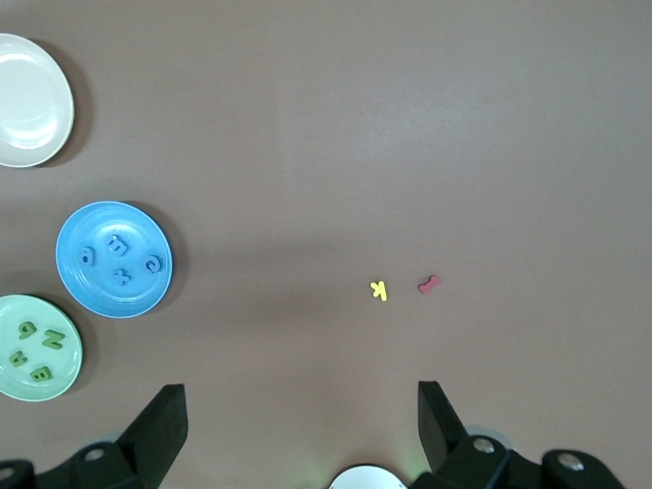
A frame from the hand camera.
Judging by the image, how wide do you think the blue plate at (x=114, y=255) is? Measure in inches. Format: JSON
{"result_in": 7.7}
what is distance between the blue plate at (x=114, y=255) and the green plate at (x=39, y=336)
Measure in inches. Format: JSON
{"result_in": 8.3}
